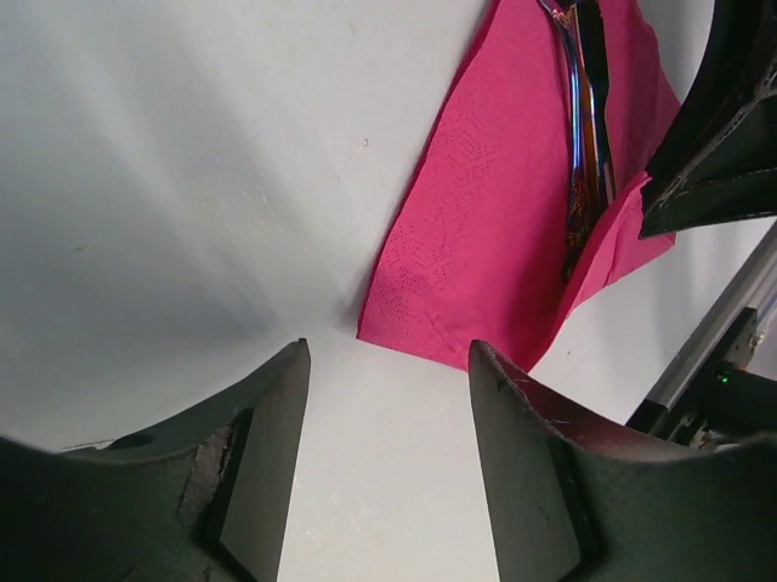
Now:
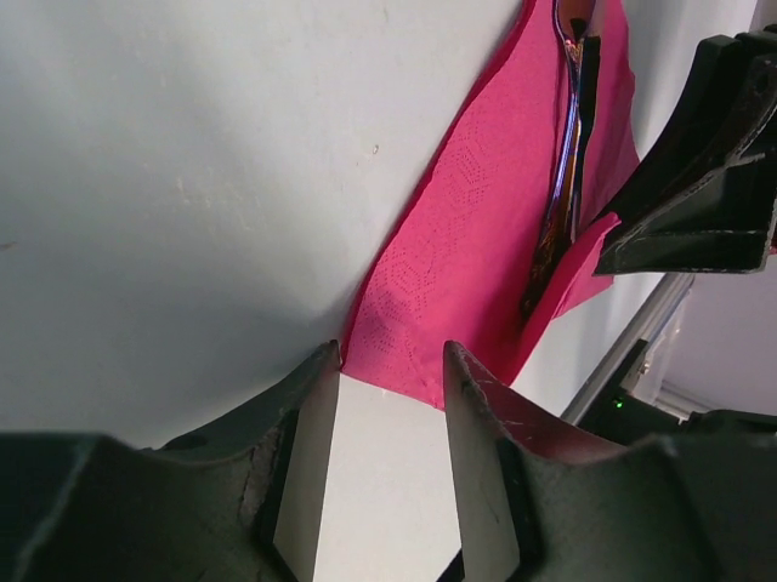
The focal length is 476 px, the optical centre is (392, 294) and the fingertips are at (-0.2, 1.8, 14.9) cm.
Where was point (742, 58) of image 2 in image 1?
out of view
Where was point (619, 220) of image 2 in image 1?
[650, 176]
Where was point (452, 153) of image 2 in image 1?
[445, 135]
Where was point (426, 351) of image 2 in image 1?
[452, 319]
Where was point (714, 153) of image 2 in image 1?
[743, 89]
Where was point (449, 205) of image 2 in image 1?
[453, 183]
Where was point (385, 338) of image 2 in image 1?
[402, 308]
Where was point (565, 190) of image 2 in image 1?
[588, 154]
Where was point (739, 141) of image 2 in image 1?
[765, 70]
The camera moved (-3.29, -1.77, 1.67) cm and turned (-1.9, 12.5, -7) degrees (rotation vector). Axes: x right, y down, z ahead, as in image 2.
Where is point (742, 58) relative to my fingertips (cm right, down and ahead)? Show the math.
In image 1: out of view, so can't triangulate
Estimated depth ≈ 22.5 cm
Right of the camera ≈ 16.7 cm
Down from the camera ≈ -11.3 cm
Offset = (right, down, depth) − fingertips = (16.7, -11.3, 22.5) − (-0.2, 1.8, 14.9) = (16.9, -13.1, 7.6) cm
Between the fingers? no
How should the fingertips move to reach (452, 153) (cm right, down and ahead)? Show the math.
In image 1: (445, 135)
Lens distortion: small
With the camera's turn undone = (445, 135) rotated by (1.9, -12.5, 7) degrees = (361, 119)
Disparity in x = 361 − 452 = -91 px
Pixels from centre = 361 − 392 = -31 px
Depth = (focal length × move right − pixels from centre × move ahead) ÷ disparity = (476 × (-3.29) − (-31) × 1.67) ÷ (-91) = (-1566.04 − (-51.77)) ÷ (-91) = -1514.27 ÷ (-91) = 16.6 cm
Right of the camera = (x − centre x) × depth ÷ focal length = (452 − 392) × 16.6 ÷ 476 = 2.1 cm
Down from the camera = (y − centre y) × depth ÷ focal length = (153 − 294) × 16.6 ÷ 476 = -4.9 cm
Offset = (right, down, depth) − fingertips = (2.1, -4.9, 16.6) − (-0.2, 1.8, 14.9) = (2.3, -6.7, 1.7) cm
Between the fingers? no
